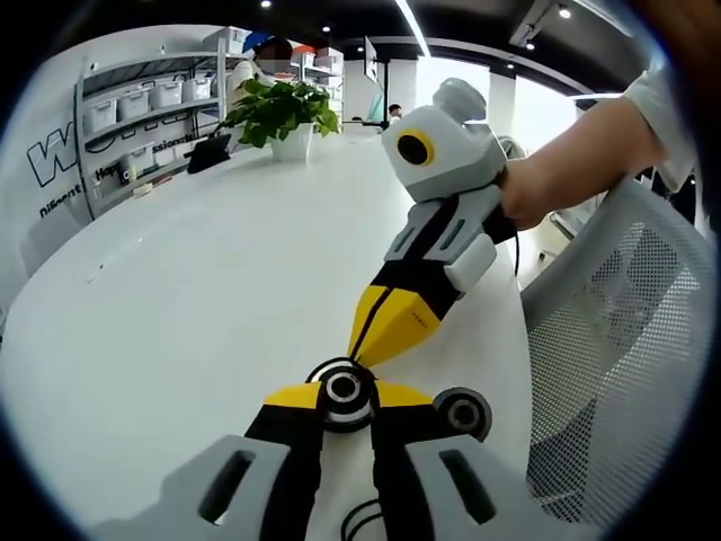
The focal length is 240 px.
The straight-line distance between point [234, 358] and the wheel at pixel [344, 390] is 3.6 in.
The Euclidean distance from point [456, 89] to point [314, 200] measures 12.9 in.
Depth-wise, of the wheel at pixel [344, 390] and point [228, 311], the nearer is the wheel at pixel [344, 390].
